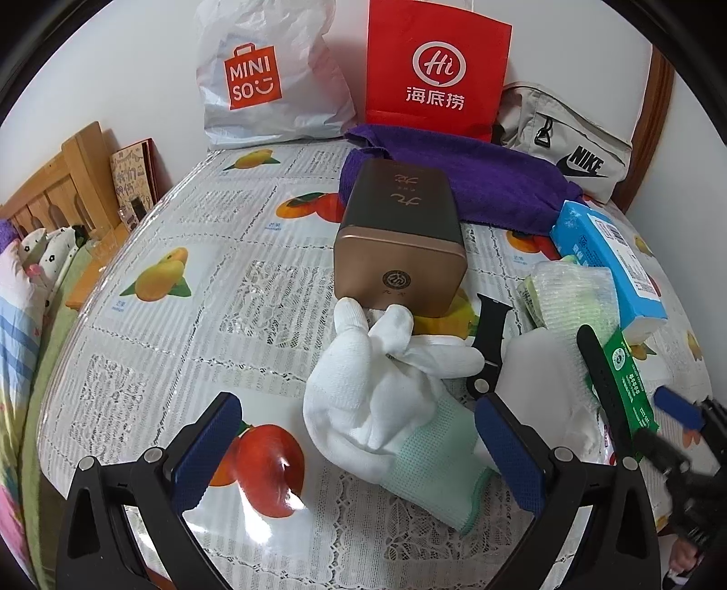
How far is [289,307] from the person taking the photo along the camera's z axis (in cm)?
19.4

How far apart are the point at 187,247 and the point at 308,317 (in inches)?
6.00

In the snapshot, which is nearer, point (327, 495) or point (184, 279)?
point (327, 495)

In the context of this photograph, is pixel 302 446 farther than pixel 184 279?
No

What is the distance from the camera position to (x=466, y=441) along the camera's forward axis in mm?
141

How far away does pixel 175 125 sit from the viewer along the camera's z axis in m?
0.45

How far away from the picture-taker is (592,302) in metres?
0.15

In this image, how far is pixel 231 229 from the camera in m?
0.24

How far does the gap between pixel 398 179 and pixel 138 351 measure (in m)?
0.24

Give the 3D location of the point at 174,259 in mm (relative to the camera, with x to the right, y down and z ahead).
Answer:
(-174, -52, 219)

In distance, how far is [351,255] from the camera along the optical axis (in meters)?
0.16

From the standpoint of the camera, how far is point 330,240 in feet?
0.78

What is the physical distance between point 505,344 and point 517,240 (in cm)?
14.2

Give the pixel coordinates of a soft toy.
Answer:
(50,250)

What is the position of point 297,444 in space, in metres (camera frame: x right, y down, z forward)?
(-0.034, 0.071, 0.138)

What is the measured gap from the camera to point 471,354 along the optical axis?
6.01 inches

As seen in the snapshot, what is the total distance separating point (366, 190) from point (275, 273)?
9.5 cm

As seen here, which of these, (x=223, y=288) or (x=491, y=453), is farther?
(x=223, y=288)
